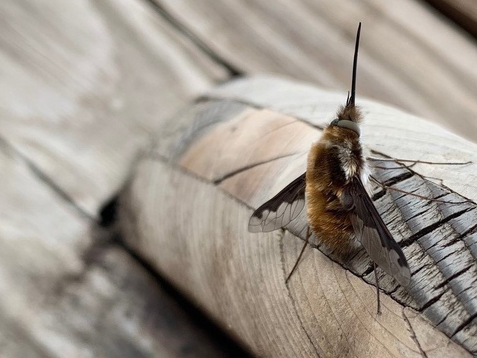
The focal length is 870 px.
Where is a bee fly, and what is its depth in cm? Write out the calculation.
Position in the image: (337, 197)
Edge pixels: (358, 28), (379, 312)
Apparent span = √((379 − 358)² + (312 − 28)²) = 285 px
Physical span ≈ 2.0 cm
Depth = focal length × physical span / apparent span = 870 × 2.0 / 285 = 6.1 cm
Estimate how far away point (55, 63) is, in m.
0.082
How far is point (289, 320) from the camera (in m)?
0.056
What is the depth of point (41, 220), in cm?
7.6
